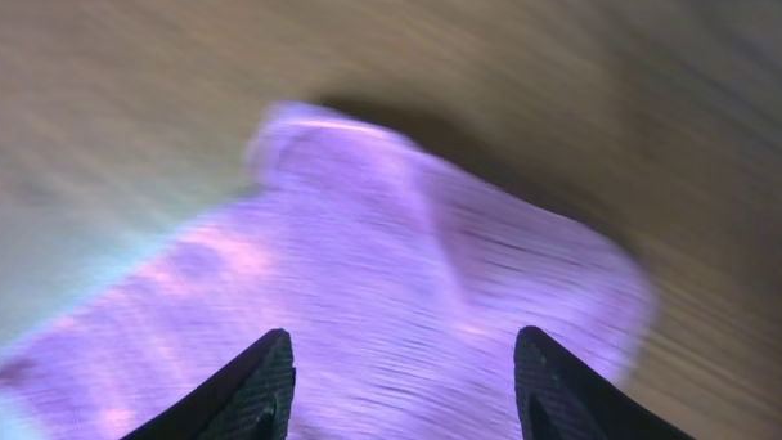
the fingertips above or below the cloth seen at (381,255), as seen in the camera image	below
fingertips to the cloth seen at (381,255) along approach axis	9.8 cm
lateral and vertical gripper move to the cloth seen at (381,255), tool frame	left: 0.9 cm / down: 3.2 cm
